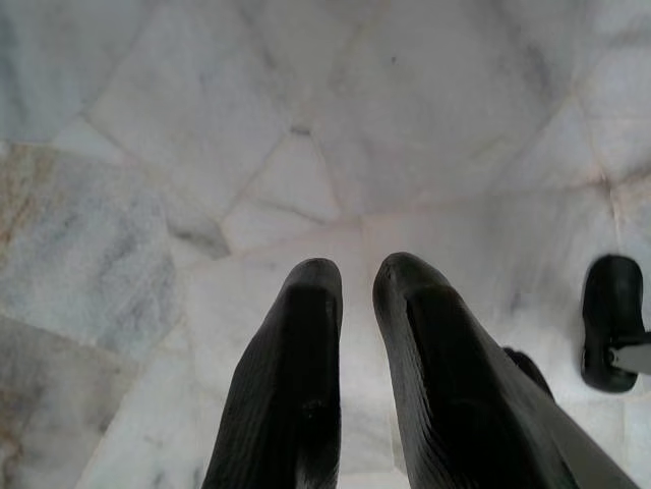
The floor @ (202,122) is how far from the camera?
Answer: About 27.7 inches
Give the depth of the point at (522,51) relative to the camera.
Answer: About 24.6 inches
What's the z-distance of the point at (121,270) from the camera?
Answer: About 29.1 inches
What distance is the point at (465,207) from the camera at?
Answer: About 25.1 inches
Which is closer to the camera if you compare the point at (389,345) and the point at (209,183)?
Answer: The point at (389,345)
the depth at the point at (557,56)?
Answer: About 24.4 inches
